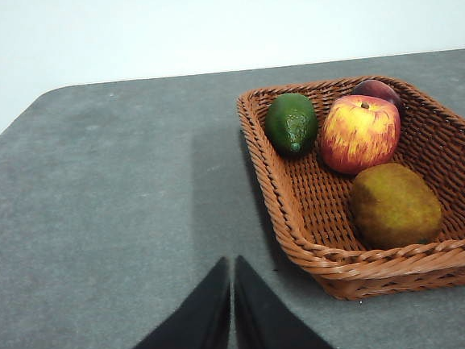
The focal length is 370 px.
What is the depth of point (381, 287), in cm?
23.3
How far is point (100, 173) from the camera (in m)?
0.415
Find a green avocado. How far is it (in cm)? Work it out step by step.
Location: (292, 122)
Edges: (264, 125), (317, 125)
Size in the image = 317 - 264 = 53 px
Real size ≈ 5.4 cm
Depth = focal length * real size / size in the image = 370 * 5.4 / 53 = 37.7 cm
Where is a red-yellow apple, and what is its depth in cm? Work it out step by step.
Location: (361, 126)
Edges: (354, 174), (366, 96)
Size in the image = sqrt((366 - 354)^2 + (174 - 96)^2) = 79 px
Real size ≈ 7.3 cm
Depth = focal length * real size / size in the image = 370 * 7.3 / 79 = 34.2 cm
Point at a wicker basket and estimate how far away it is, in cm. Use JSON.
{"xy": [442, 147], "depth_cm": 33.7}
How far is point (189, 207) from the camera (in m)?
0.349
